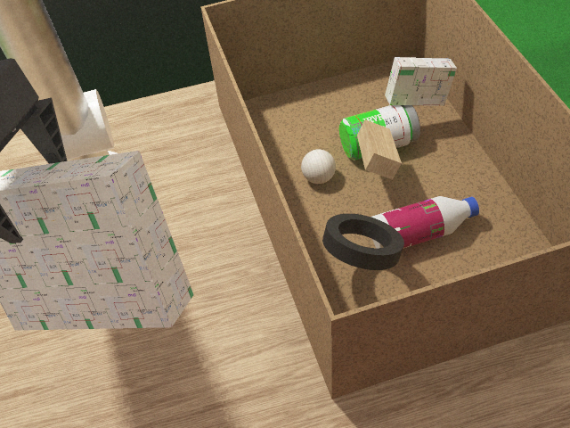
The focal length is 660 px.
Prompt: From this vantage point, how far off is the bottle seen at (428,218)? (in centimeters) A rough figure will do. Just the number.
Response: 98

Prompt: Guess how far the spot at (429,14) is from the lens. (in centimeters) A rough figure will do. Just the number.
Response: 118

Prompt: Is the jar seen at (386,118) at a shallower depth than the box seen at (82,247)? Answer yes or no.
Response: No.

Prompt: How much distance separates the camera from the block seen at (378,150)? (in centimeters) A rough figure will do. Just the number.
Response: 97

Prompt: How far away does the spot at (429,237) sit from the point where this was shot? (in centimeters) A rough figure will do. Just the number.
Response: 99

